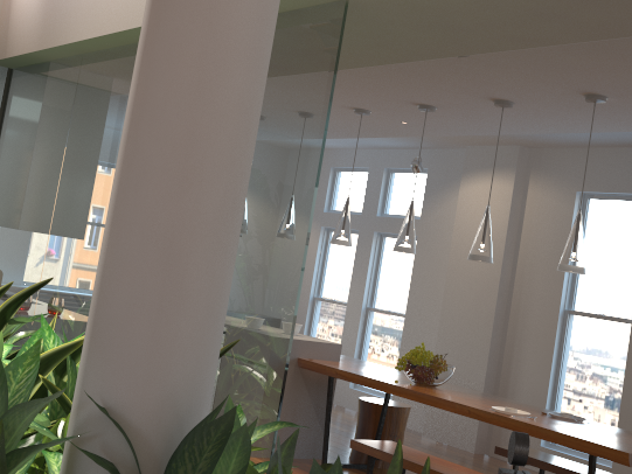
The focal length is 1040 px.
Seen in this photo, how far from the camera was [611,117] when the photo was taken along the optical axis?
619cm

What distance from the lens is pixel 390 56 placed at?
4367mm

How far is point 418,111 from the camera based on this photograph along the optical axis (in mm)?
7119

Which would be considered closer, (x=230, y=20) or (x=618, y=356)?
(x=230, y=20)

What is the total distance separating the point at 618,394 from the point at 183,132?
21.0 ft

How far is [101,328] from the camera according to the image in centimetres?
245

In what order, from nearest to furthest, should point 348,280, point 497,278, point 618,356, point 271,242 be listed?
point 271,242 < point 618,356 < point 497,278 < point 348,280

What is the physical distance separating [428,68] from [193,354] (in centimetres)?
357

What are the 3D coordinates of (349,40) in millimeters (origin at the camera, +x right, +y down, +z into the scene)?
(138, -803, 4191)

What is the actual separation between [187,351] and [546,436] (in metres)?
3.42

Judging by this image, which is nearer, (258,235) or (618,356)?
(258,235)

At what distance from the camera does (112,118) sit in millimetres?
5075

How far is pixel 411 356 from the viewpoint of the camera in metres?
6.68

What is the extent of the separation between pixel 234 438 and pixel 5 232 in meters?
3.80

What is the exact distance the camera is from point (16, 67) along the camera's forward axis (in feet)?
21.1

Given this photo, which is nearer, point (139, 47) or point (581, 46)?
point (139, 47)

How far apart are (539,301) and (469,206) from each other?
1196mm

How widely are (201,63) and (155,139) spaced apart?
0.68ft

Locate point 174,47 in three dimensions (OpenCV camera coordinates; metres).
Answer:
(-0.33, -0.45, 2.44)

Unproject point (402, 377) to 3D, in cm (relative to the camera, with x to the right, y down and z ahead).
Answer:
(59, 96, 709)

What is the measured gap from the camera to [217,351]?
2538mm

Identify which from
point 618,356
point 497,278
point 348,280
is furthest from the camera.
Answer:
point 348,280

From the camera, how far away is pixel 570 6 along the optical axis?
10.5ft
